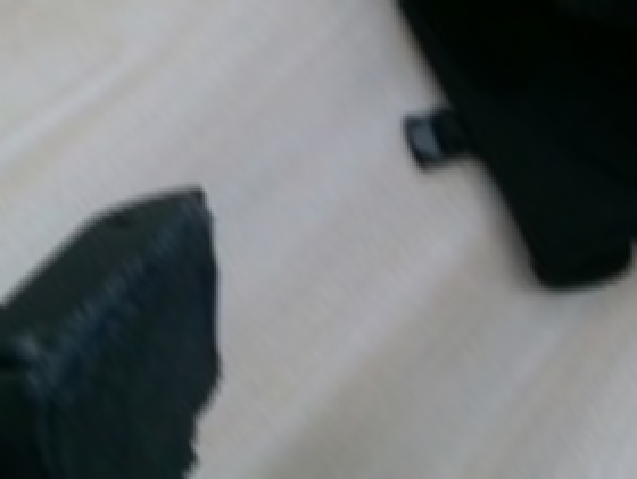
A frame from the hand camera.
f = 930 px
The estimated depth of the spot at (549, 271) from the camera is 20.9 centimetres.
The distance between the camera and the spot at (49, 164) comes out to 21.8 centimetres.
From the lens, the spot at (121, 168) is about 21.9 centimetres away.
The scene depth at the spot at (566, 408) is 20.0 centimetres.
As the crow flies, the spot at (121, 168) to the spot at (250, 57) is 4.3 centimetres.
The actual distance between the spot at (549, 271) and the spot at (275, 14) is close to 9.7 centimetres.
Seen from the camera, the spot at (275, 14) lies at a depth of 24.1 centimetres.
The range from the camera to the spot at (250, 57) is 23.5 centimetres.
